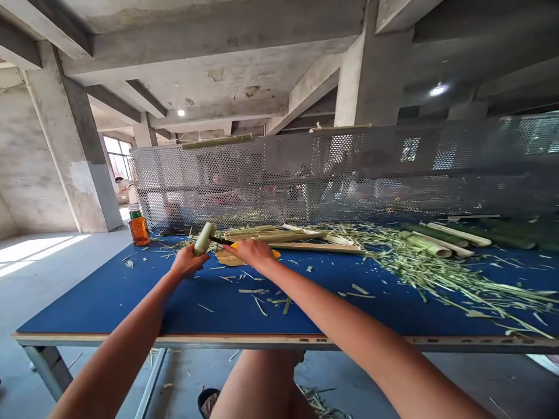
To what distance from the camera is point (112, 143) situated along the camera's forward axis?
18.416 feet

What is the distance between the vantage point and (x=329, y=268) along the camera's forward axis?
56.1cm

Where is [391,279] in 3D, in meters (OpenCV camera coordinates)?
(0.232, 0.210, 0.538)

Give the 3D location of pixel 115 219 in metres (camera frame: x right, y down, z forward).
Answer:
(-3.405, 0.289, 3.058)

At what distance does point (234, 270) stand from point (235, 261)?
40 millimetres

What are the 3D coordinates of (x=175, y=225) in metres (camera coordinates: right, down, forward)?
(-0.500, 0.105, 0.810)

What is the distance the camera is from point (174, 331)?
0.897ft

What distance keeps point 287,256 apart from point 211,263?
23.1 centimetres

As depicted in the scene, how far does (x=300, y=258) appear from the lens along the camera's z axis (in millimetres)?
600

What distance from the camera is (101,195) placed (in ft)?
8.595

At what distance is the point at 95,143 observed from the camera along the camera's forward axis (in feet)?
7.354

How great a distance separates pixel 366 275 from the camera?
1.789 feet

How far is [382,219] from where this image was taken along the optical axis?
1121 millimetres

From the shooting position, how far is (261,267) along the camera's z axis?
405 mm
